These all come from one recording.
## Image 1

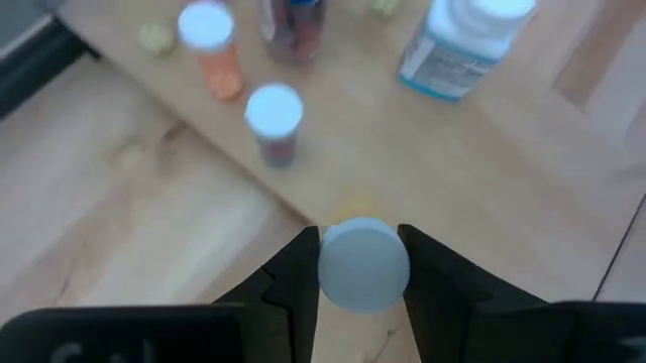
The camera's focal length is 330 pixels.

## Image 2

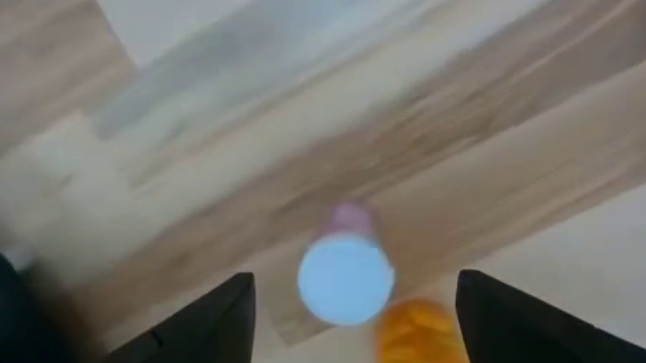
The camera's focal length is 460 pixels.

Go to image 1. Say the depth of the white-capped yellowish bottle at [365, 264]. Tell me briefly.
The white-capped yellowish bottle at [365, 264] is at a depth of 3.5 inches.
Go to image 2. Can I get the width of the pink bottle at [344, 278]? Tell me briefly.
The physical width of the pink bottle at [344, 278] comes out to 1.0 inches.
